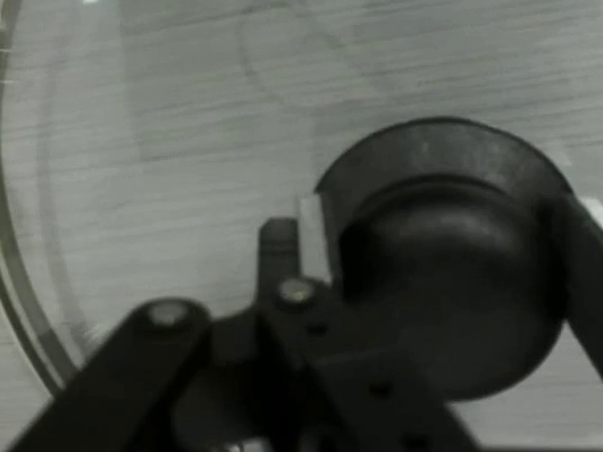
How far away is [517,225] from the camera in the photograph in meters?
0.15

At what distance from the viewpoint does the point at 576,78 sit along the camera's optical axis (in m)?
0.21

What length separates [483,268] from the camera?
0.507 ft

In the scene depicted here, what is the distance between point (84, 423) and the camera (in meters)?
0.10

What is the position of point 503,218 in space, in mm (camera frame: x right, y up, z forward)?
(37, 2, 155)

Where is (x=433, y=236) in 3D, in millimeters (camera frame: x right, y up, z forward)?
(24, -2, 155)

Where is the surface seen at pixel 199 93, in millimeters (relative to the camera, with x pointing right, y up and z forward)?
(-29, 37, 232)

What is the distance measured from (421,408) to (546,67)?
140 mm

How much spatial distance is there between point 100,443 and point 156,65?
0.15m

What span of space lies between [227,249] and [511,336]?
0.11 meters

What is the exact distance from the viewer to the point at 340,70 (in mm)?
222

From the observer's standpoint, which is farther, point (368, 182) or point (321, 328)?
point (368, 182)

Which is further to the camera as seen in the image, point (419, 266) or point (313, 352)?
point (419, 266)

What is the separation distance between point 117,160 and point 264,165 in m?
0.04

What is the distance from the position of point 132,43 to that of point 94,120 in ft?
0.09

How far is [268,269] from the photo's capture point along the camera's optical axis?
140 mm

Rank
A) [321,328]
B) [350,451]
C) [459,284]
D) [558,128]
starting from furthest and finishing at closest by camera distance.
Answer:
[558,128], [459,284], [321,328], [350,451]

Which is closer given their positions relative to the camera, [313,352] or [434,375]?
[313,352]

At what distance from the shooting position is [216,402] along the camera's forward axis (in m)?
0.12

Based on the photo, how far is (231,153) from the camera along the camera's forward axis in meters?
0.24

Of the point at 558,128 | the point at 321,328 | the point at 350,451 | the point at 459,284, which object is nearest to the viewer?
the point at 350,451

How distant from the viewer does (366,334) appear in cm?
11.7

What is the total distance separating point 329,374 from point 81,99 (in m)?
0.16
